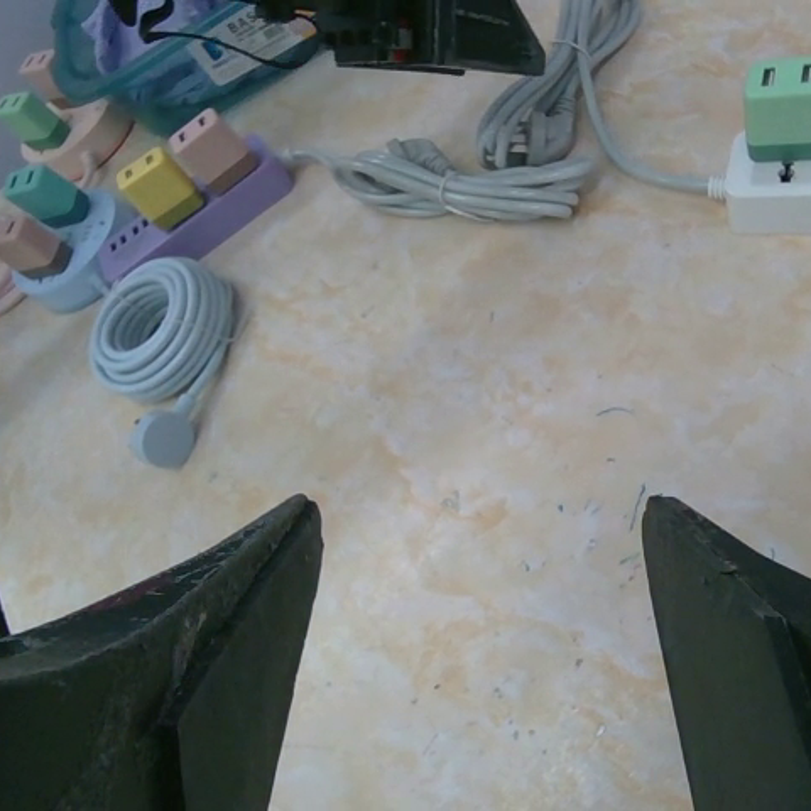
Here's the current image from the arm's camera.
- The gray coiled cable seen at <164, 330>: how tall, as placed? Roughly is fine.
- 4 centimeters
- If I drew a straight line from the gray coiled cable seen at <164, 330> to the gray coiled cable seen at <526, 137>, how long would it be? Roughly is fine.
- 27 centimeters
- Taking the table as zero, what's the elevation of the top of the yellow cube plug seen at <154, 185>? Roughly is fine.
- 8 centimeters
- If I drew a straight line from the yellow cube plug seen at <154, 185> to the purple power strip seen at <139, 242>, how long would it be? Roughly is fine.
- 6 centimeters
